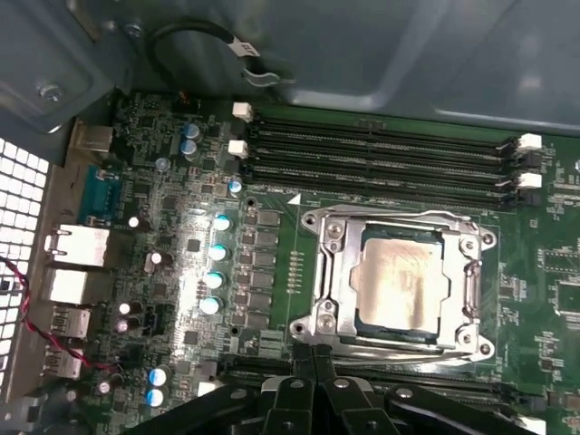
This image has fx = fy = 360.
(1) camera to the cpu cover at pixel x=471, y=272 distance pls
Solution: approximately 18.0 cm
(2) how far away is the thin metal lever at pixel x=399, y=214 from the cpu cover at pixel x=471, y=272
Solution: approximately 4.6 cm
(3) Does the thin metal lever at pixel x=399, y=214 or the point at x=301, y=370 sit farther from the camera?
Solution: the thin metal lever at pixel x=399, y=214
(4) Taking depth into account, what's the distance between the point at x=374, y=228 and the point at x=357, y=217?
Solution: approximately 1.1 cm
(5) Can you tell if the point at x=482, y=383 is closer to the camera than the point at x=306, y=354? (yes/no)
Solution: no
